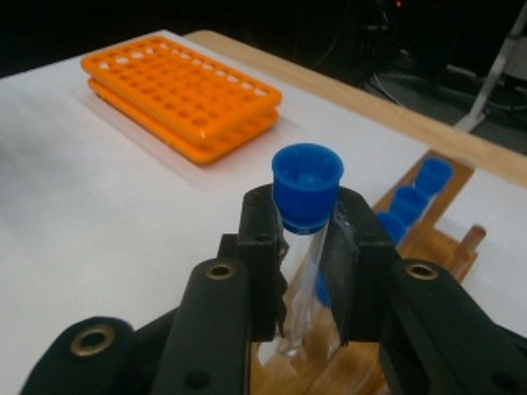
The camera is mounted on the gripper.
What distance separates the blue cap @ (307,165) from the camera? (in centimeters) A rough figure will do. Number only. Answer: 8
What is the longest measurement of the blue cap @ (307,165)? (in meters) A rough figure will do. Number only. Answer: 0.02
